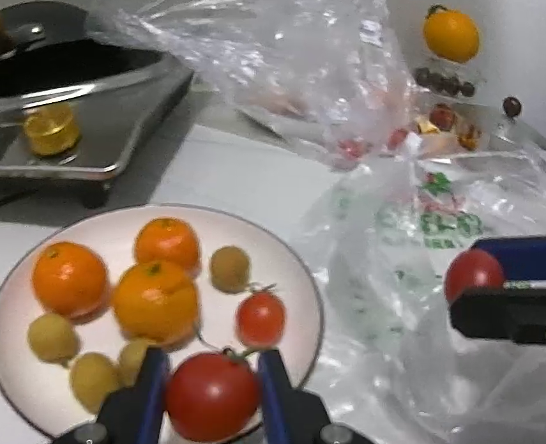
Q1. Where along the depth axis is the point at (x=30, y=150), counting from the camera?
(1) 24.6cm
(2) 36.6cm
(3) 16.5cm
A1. 1

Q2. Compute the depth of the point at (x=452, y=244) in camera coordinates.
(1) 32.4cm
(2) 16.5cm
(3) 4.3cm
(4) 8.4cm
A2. 1

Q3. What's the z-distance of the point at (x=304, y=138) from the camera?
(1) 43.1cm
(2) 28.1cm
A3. 1

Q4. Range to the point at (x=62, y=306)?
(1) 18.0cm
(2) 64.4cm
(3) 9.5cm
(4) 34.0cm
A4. 1

